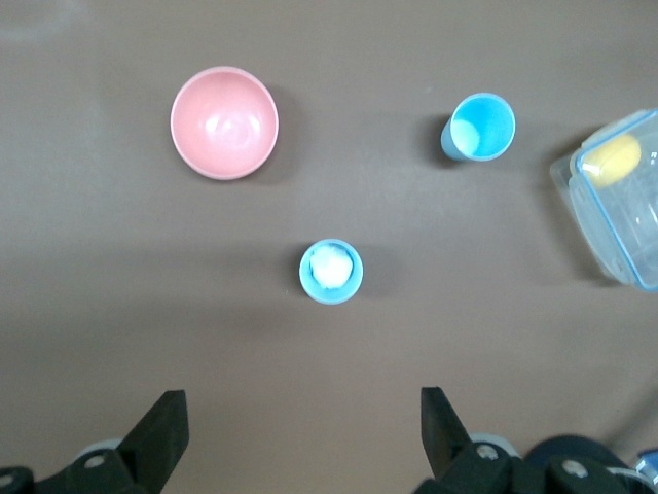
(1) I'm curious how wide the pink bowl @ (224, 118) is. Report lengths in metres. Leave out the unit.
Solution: 0.131
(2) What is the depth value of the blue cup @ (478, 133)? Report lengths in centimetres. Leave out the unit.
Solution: 53.0
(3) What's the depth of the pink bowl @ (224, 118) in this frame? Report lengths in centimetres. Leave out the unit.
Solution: 52.3
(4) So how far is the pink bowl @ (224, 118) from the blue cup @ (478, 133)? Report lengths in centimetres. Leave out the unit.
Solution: 33.8
